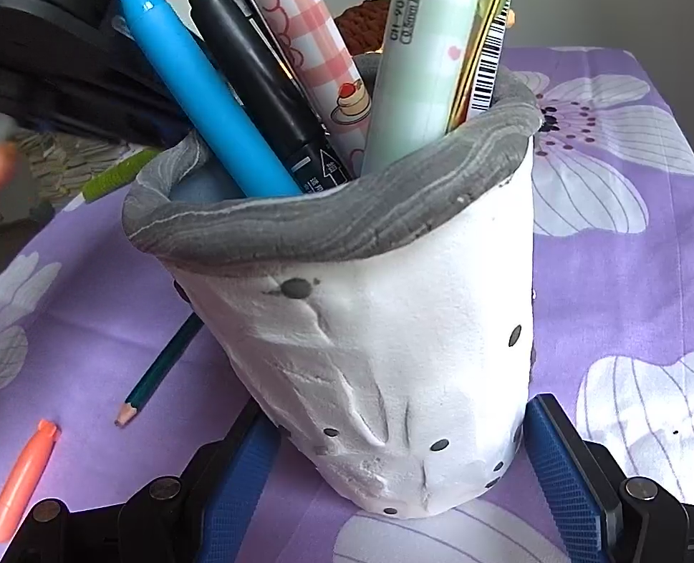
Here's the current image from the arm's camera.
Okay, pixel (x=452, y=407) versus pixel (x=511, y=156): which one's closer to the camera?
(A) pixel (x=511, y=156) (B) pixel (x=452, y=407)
A
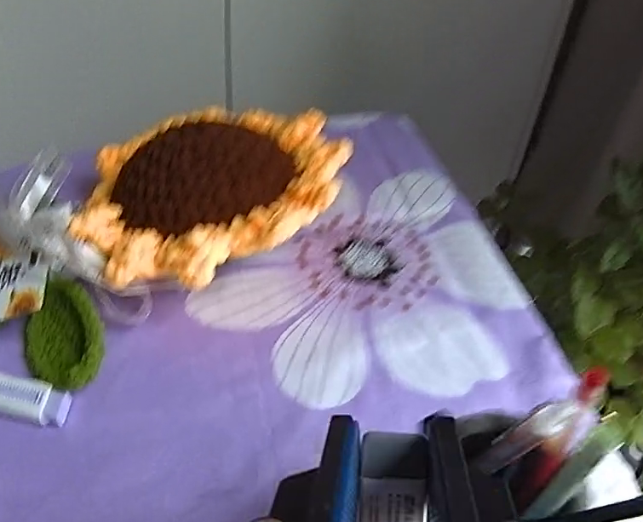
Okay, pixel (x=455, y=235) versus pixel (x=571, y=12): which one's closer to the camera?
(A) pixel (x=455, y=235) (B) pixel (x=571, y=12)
A
